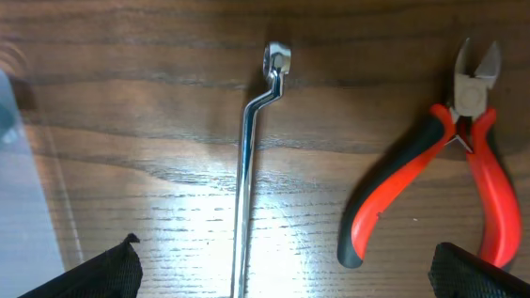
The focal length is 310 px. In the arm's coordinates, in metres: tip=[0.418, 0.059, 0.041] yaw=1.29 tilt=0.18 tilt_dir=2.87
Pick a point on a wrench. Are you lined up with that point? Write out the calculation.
Wrench: pixel (246, 177)
Where the gripper would land: (283, 203)
Gap right in the picture ≈ -0.017 m
Gap up in the picture ≈ 0.013 m
Picture right, in the arm's axes = (cos(yaw), sin(yaw)) = (cos(1.29), sin(1.29)) = (0.277, 0.961)
Picture up, in the arm's axes = (-sin(yaw), cos(yaw)) = (-0.961, 0.277)
Move = gap right × picture right + gap up × picture up = -0.017 × (0.277, 0.961) + 0.013 × (-0.961, 0.277) = (-0.017, -0.013) m
New position = tip + move = (0.418, 0.059) + (-0.017, -0.013) = (0.401, 0.046) m
Length of the move = √((-0.017)² + (-0.013)²) = 0.021 m
Lined up (within 0.02 m)? 0.021 ≥ 0.02, so no
